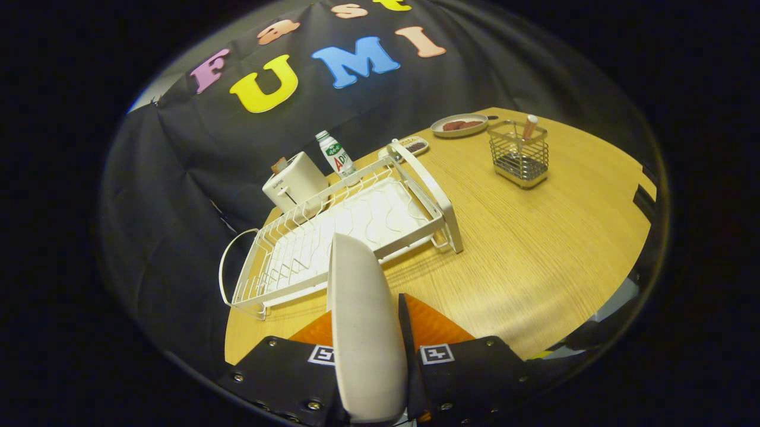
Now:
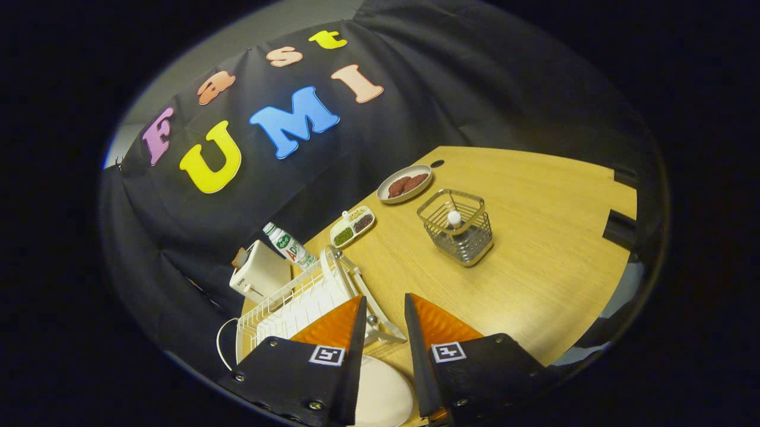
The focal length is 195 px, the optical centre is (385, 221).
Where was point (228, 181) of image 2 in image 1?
[279, 102]
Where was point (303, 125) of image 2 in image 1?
[364, 64]
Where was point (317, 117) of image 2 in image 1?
[379, 60]
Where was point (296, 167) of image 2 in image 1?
[351, 98]
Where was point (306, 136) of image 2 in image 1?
[366, 74]
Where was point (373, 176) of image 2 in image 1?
[424, 119]
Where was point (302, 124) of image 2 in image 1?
[363, 64]
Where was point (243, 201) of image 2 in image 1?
[289, 123]
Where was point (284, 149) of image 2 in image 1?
[342, 81]
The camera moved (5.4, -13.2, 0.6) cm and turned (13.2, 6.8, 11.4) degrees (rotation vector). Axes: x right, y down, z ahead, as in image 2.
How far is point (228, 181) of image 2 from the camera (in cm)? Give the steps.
In image 1: (279, 102)
Lens distortion: too large to triangulate
Estimated depth ≈ 63.7 cm
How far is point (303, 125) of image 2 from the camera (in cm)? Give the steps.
In image 1: (364, 64)
Lens distortion: too large to triangulate
Estimated depth ≈ 72.8 cm
